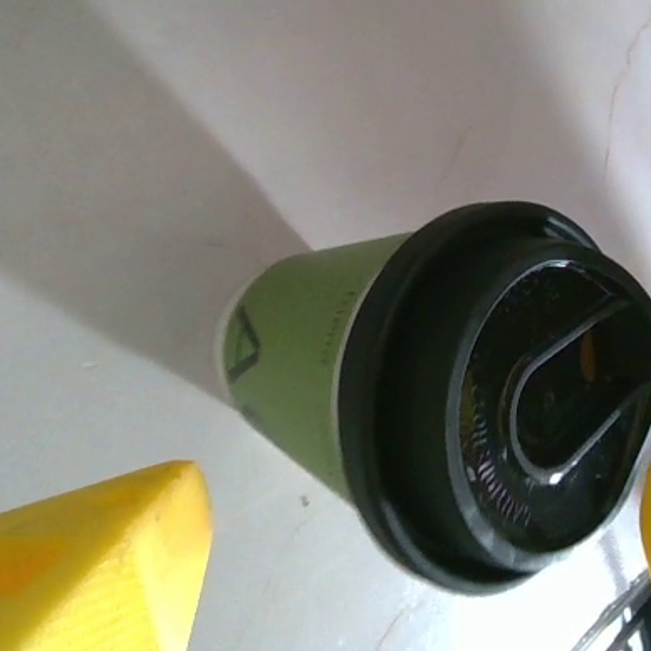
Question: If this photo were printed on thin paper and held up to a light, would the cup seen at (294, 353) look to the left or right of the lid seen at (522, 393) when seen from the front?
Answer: Left.

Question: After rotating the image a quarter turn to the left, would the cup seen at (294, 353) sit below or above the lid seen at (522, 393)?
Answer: Below.

